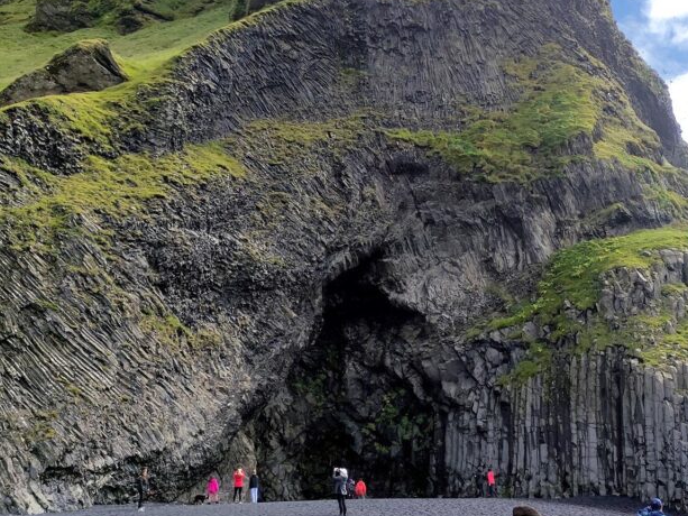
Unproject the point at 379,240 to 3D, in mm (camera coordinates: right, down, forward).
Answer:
(2043, -1002, 45922)

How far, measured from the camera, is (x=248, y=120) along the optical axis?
46.4 meters

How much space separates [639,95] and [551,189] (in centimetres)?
2207

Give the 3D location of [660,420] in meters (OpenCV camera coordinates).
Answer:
(12.71, 6.50, 32.48)

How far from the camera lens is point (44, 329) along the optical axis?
103 ft

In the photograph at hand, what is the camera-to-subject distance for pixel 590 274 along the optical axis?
41.4 meters

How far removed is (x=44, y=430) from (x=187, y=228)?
12.6m

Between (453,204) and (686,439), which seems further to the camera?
(453,204)

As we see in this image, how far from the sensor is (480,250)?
155 feet

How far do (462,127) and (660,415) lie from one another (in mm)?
25270

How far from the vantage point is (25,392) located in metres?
29.8

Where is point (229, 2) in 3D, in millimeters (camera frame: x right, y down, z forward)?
(-11129, -24895, 78979)

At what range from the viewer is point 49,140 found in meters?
37.5

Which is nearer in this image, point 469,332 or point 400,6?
point 469,332

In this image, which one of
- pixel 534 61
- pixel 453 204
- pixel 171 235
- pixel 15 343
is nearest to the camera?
pixel 15 343

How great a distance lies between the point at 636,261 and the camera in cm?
3983

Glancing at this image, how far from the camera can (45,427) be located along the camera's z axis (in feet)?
96.9

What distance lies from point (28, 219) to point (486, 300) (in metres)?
24.0

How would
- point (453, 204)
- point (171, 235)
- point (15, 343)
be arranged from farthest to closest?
1. point (453, 204)
2. point (171, 235)
3. point (15, 343)

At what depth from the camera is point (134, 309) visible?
35.0 metres

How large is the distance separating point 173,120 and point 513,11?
28.6m

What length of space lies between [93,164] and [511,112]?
1105 inches

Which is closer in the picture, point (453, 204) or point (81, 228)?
point (81, 228)
